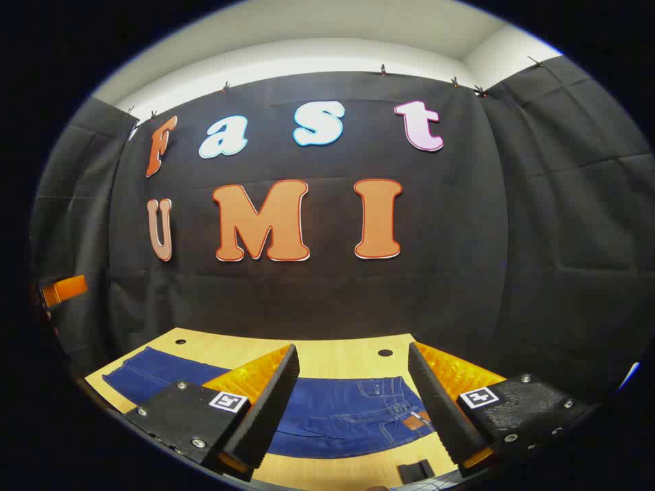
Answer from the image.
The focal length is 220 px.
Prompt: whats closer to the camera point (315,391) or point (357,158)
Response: point (315,391)

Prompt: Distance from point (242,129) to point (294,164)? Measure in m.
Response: 0.361 meters

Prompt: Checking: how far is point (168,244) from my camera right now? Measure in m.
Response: 0.737 meters

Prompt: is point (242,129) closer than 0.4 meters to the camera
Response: no

